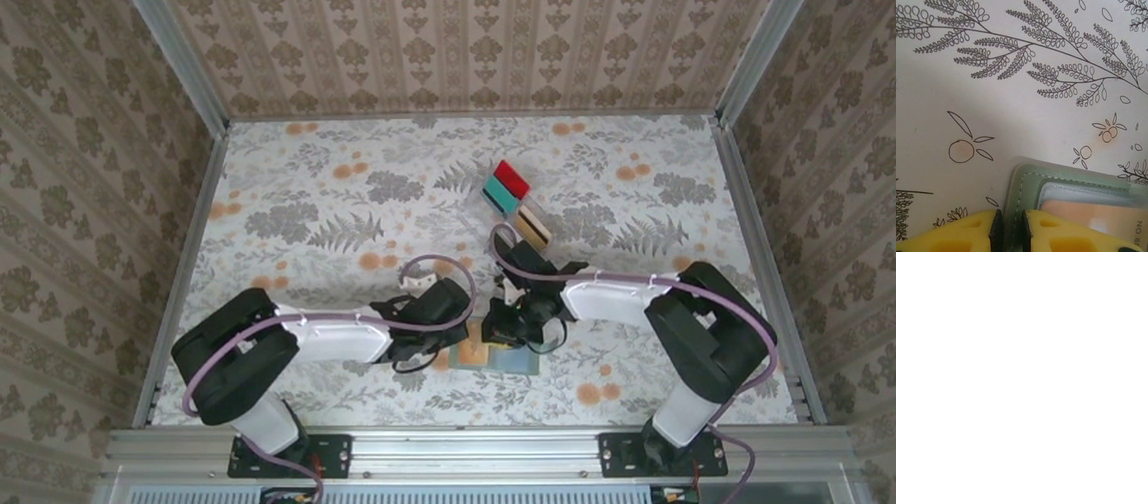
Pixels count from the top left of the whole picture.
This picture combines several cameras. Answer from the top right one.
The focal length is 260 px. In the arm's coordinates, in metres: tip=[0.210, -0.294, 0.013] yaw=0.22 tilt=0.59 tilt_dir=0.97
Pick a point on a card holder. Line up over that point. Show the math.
Card holder: pixel (1025, 182)
Where the gripper would land: (1010, 220)
Gap right in the image ~ 0.006 m
Gap up in the image ~ 0.013 m
Image right, in the arm's axes = (cos(yaw), sin(yaw)) = (cos(0.22), sin(0.22)) = (0.976, 0.218)
Image up, in the arm's axes = (-sin(yaw), cos(yaw)) = (-0.218, 0.976)
Move = gap right * image right + gap up * image up = 0.006 * (0.976, 0.218) + 0.013 * (-0.218, 0.976) = (0.003, 0.014) m
Goal = tip + move = (0.210, -0.294) + (0.003, 0.014) = (0.213, -0.280) m
Distance to move = sqrt(0.003**2 + 0.014**2) = 0.014 m
Lined up already (within 0.02 m)? 0.014 < 0.02, so yes
